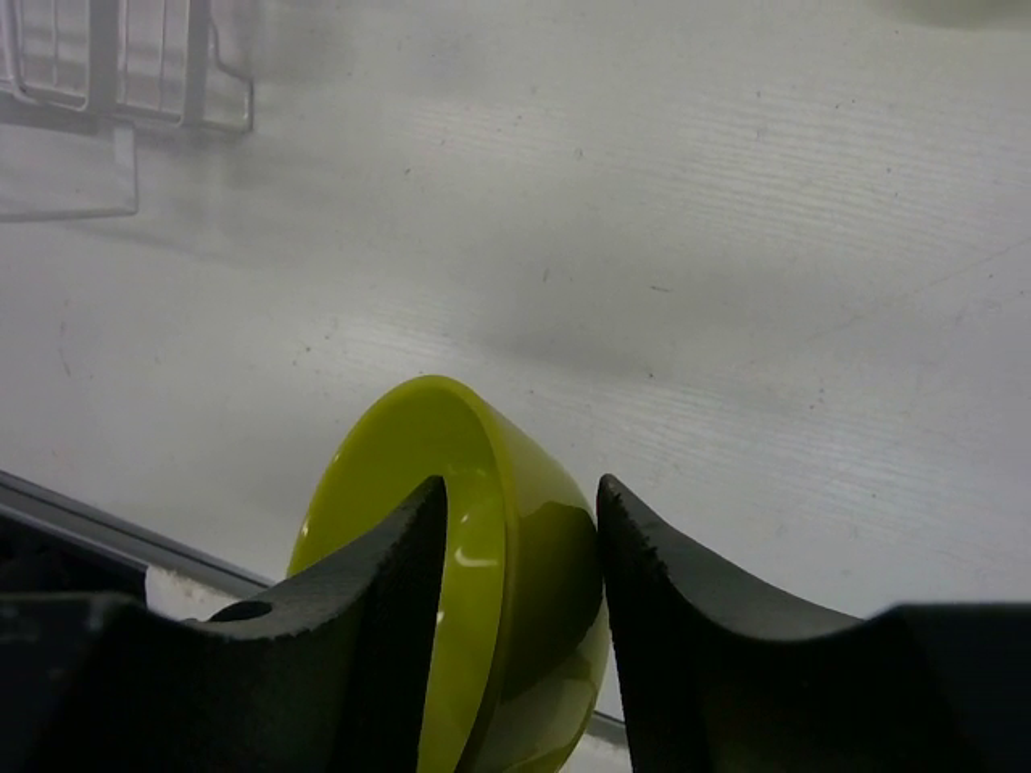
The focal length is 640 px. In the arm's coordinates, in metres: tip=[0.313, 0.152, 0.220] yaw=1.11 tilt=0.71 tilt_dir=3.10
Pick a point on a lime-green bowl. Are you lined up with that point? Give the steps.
Lime-green bowl: at (521, 644)
Spot straight below the gripper: (656, 343)
Gap right in the picture ≈ 0.013 m (measured parallel to the ground, though from here the point appears left of the landing spot)
Gap up in the picture ≈ -0.018 m
Picture right, in the arm's axes = (cos(yaw), sin(yaw)) = (cos(1.11), sin(1.11)) = (0.445, 0.896)
Picture up, in the arm's axes = (-sin(yaw), cos(yaw)) = (-0.896, 0.445)
Move = gap right * picture right + gap up * picture up = 0.013 * (0.445, 0.896) + (-0.018) * (-0.896, 0.445) = (0.022, 0.004) m
Goal = tip + move = (0.313, 0.152) + (0.022, 0.004) = (0.335, 0.156) m
Distance to move = sqrt(0.022^2 + 0.004^2) = 0.022 m
Lined up (within 0.02 m)? 0.022 >= 0.02, so no
